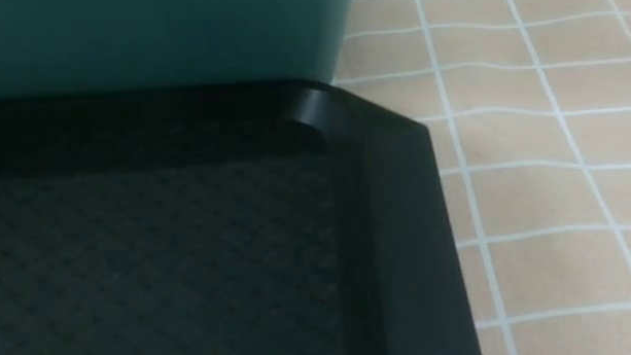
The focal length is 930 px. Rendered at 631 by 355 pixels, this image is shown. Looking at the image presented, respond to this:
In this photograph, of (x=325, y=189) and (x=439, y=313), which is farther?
(x=325, y=189)

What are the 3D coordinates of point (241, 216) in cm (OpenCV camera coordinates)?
(-2.9, 1.5, 36.8)

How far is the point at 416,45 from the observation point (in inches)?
18.66

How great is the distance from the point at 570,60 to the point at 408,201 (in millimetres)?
173

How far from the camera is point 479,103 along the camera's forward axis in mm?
426

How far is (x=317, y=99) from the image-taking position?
41.0 cm

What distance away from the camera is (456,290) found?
285 millimetres

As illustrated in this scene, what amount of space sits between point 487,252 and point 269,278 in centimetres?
8.1

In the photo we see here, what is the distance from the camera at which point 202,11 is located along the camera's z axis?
1.285ft

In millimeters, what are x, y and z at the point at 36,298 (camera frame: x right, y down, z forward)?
(-98, 43, 339)

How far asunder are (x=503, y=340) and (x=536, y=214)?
2.72 inches

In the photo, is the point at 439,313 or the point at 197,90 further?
the point at 197,90

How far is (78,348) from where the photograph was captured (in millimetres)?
318

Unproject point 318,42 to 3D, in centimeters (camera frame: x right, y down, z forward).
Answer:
(0.1, -5.9, 41.4)

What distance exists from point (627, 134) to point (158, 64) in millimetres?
207

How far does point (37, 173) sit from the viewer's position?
401 millimetres

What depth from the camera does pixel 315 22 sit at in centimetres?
40.4

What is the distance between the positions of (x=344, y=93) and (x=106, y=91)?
0.108 metres

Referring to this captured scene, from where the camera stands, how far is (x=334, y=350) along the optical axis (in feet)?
1.007

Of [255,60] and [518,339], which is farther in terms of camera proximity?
[255,60]
